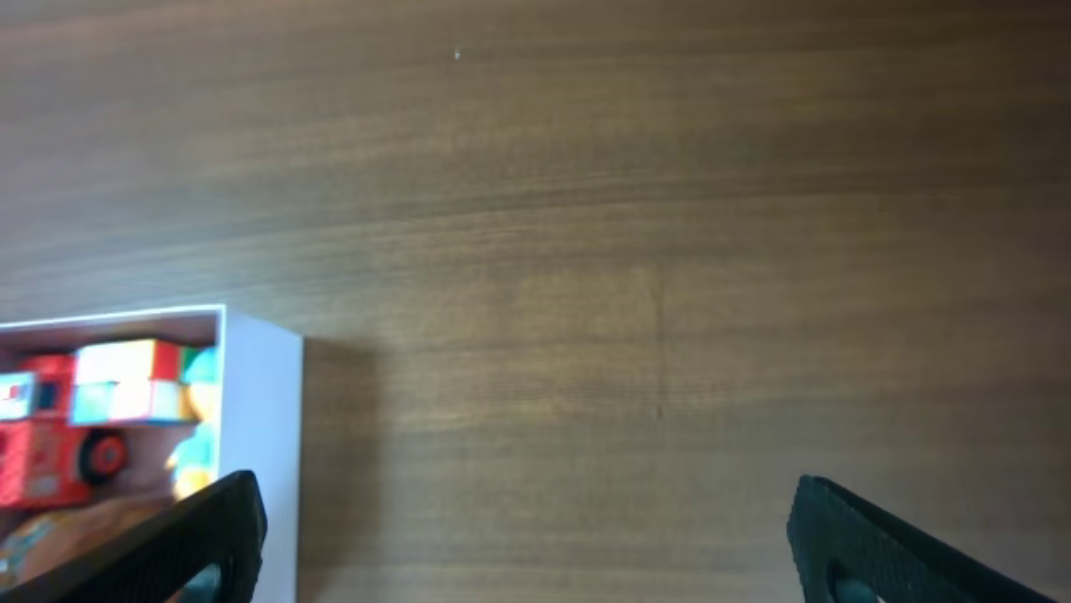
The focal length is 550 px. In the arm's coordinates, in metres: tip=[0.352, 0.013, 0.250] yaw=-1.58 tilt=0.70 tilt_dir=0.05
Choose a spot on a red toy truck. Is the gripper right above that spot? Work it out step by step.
Red toy truck: pixel (61, 459)
Where the gripper would land: (553, 465)
Gap right in the image: about -0.296 m
Gap up in the image: about 0.000 m
Image right, in the arm's axes = (cos(yaw), sin(yaw)) = (cos(-1.58), sin(-1.58)) = (-0.009, -1.000)
Image up, in the arm's axes = (-sin(yaw), cos(yaw)) = (1.000, -0.009)
Move = gap right * image right + gap up * image up = -0.296 * (-0.009, -1.000) + 0.000 * (1.000, -0.009) = (0.003, 0.296) m
Target = tip + move = (0.352, 0.013) + (0.003, 0.296) = (0.355, 0.309) m
Length of the move = sqrt(0.003^2 + 0.296^2) = 0.296 m
Lined up (within 0.02 m)? 0.296 >= 0.02, so no
